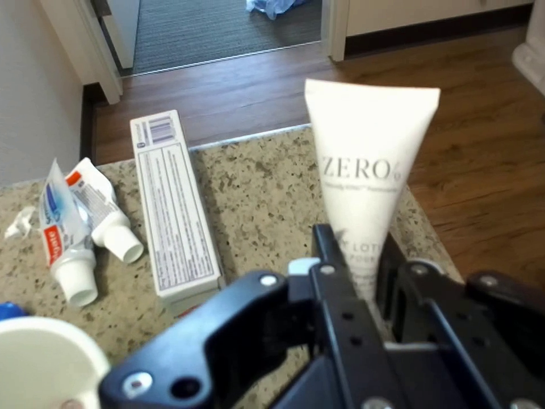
**Question:** Report the depth value at the white tube located at x=371, y=153. (Unit: m)
**Answer:** 0.14

**Question:** Find which of the toothpaste box located at x=178, y=210 and the spot at x=497, y=66 lies farther from the camera.
**Answer:** spot at x=497, y=66

**Question:** For this image, determine the depth of the spot at x=491, y=81. (Unit: m)
**Answer:** 1.65

**Question:** Tell me the distance from the viewpoint to the spot at x=311, y=309. (Unit: m)
**Answer:** 0.12

